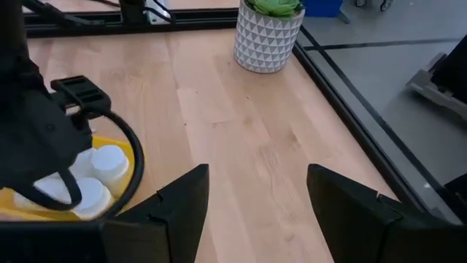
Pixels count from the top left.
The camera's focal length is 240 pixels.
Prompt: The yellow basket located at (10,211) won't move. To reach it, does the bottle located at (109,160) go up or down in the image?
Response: down

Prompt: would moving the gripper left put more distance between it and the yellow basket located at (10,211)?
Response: no

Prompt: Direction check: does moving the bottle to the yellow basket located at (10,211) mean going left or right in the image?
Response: left

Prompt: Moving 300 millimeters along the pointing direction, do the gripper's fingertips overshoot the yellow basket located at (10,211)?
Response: yes

